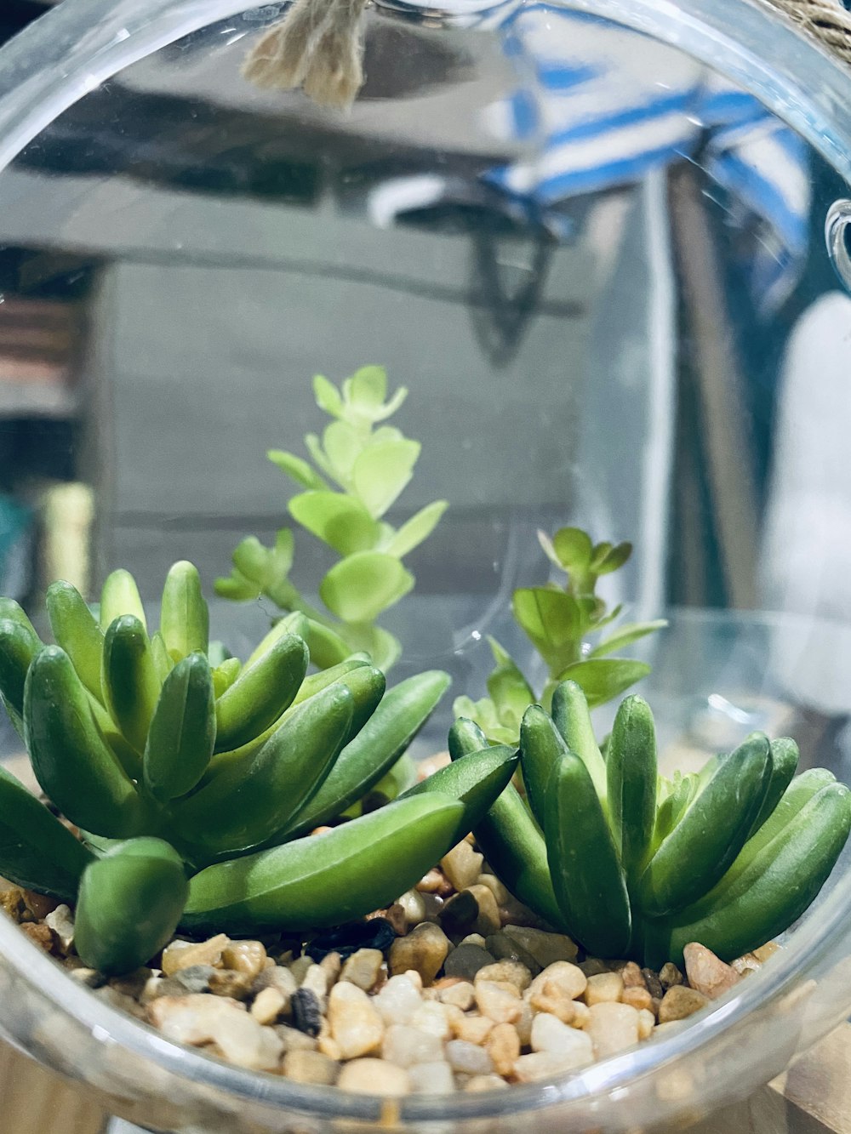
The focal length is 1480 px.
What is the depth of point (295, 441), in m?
0.298
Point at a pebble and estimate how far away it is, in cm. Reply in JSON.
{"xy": [217, 1028], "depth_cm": 16.1}
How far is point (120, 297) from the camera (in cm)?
27.0
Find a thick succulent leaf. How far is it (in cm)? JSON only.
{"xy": [326, 870], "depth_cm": 17.3}
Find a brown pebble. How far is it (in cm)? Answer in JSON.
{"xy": [193, 954], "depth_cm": 17.8}
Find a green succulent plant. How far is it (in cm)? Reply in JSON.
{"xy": [345, 523], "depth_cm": 25.4}
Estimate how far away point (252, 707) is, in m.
0.181
